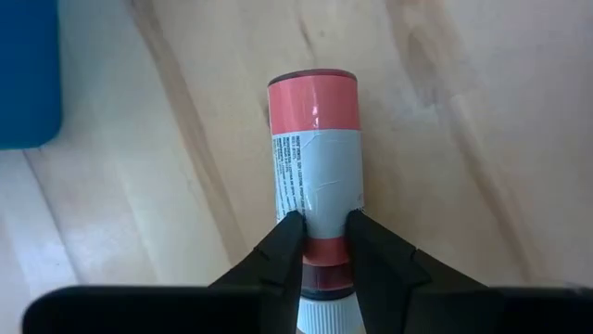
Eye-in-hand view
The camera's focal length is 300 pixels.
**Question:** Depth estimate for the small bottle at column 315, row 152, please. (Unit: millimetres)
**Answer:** Approx. 99 millimetres.

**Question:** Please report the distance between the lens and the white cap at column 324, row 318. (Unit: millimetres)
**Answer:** Approx. 101 millimetres.

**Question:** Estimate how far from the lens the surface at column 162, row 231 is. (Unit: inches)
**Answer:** Approx. 5.7 inches.

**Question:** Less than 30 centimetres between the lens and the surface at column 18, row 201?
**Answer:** Yep.

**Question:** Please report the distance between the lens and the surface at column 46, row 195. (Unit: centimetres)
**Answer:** Approx. 15.7 centimetres.

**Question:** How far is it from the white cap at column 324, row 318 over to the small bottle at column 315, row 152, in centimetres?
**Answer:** Approx. 5.6 centimetres.

